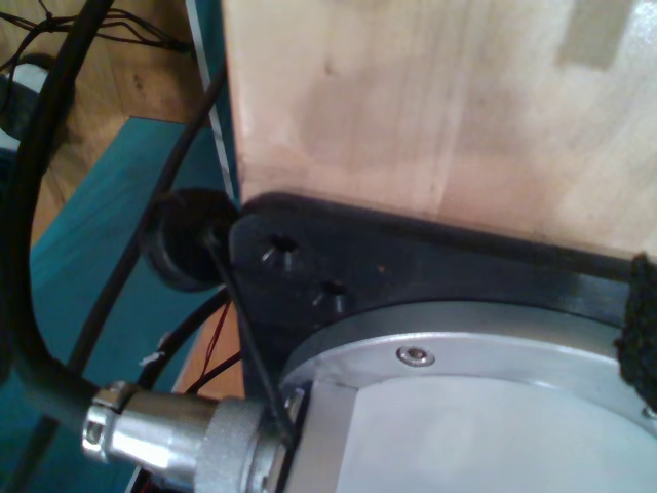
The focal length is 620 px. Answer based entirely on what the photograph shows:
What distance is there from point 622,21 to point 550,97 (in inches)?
0.60

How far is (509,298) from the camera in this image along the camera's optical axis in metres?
0.13

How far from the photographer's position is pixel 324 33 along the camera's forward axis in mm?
102

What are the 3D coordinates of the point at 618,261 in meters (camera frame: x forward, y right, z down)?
(0.123, 0.057, 0.002)

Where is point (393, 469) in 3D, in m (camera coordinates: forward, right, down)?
(0.145, 0.016, 0.050)

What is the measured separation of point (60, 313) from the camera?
2.828ft

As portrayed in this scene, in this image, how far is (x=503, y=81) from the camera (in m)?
0.10

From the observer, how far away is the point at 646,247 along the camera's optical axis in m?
0.12

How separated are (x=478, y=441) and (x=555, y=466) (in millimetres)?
17

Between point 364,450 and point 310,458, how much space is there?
1.5 centimetres

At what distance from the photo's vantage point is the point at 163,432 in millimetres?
150

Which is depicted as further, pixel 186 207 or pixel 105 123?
pixel 105 123

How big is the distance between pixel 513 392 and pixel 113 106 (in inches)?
44.79

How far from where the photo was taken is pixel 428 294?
13.6 cm

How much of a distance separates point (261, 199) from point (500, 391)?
0.07 metres

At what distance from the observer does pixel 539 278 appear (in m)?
0.12

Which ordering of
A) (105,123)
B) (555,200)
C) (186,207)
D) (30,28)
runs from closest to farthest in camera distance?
(555,200) → (186,207) → (30,28) → (105,123)

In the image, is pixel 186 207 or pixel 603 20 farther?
pixel 186 207

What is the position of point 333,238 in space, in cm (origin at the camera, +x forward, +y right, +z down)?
(13.0, 0.1, -0.2)

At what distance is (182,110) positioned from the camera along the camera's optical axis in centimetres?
111.5

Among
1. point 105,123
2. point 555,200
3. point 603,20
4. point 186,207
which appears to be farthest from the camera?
point 105,123

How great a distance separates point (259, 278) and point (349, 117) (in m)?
0.05
